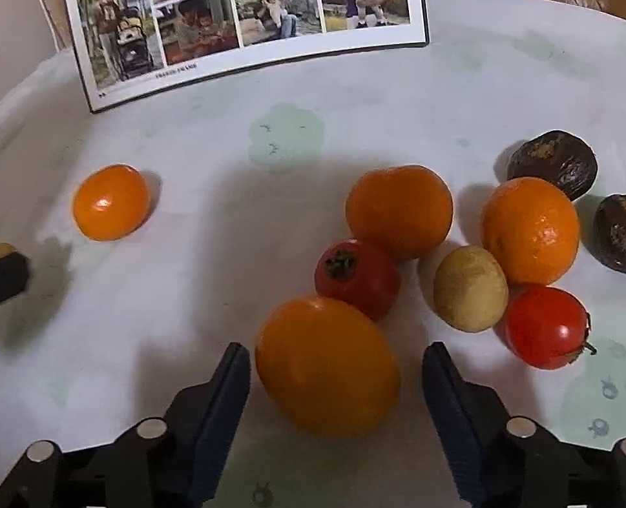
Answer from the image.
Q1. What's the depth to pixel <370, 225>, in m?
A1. Approx. 0.135 m

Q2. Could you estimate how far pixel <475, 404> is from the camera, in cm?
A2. Approx. 8.2 cm

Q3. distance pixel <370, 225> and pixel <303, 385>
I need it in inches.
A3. Approx. 2.4 in

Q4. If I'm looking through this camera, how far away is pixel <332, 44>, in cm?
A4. Approx. 27.8 cm

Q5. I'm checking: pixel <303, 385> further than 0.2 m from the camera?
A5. No

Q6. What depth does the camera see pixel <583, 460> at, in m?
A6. Approx. 0.062 m

